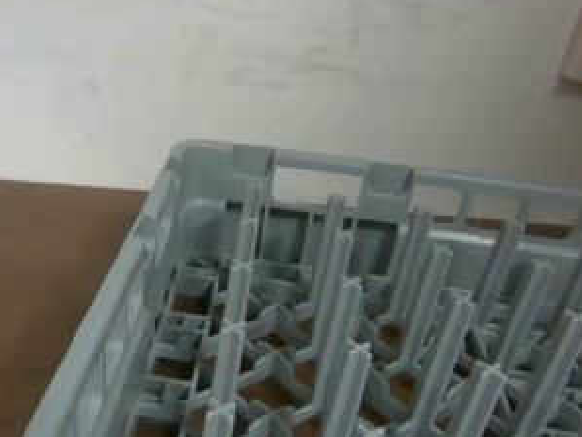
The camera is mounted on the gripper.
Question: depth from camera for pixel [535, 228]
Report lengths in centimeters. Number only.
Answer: 51.2

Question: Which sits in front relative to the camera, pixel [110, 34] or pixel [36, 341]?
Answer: pixel [36, 341]

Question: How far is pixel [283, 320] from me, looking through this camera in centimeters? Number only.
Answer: 42.4

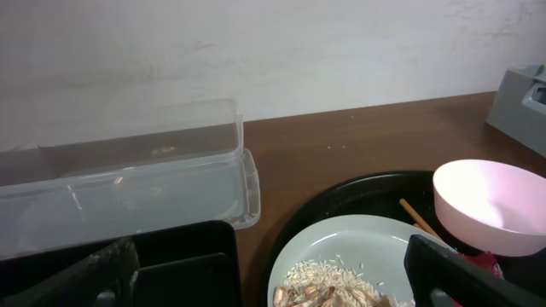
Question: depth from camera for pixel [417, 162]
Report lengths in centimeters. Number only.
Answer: 43.1

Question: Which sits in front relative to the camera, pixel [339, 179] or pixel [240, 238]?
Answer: pixel [240, 238]

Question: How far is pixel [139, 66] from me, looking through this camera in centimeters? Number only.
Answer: 54.8

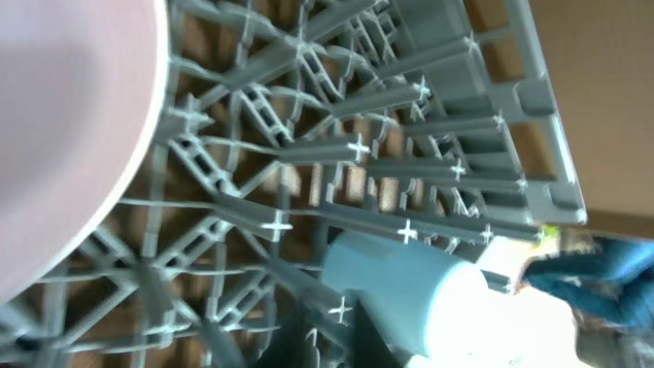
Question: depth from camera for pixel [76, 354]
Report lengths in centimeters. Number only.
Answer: 17.5

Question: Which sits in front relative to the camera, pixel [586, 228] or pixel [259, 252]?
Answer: pixel [259, 252]

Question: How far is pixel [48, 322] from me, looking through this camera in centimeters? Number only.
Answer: 15.8

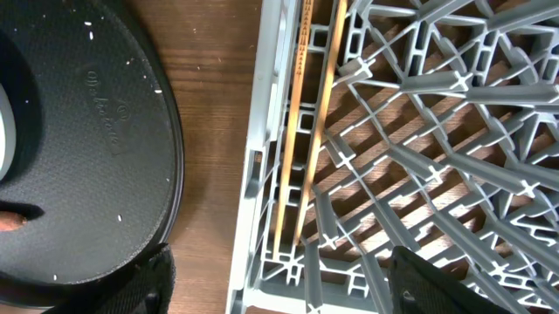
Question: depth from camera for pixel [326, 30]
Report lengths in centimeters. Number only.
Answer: 22.3

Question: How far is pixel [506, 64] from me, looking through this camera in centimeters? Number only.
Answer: 22.8

